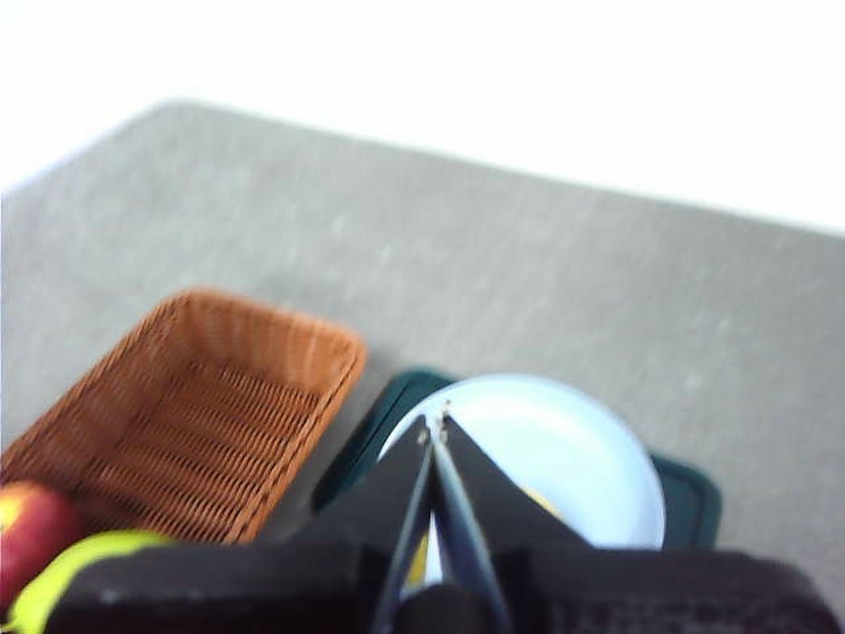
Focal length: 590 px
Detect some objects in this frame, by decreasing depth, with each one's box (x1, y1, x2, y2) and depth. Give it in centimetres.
brown wicker basket: [0, 289, 366, 543]; 48.4 cm
white plate: [380, 375, 665, 548]; 45.7 cm
dark green tray: [313, 370, 721, 548]; 42.7 cm
red apple: [0, 481, 84, 609]; 37.8 cm
yellow-green fruit: [4, 530, 173, 634]; 31.9 cm

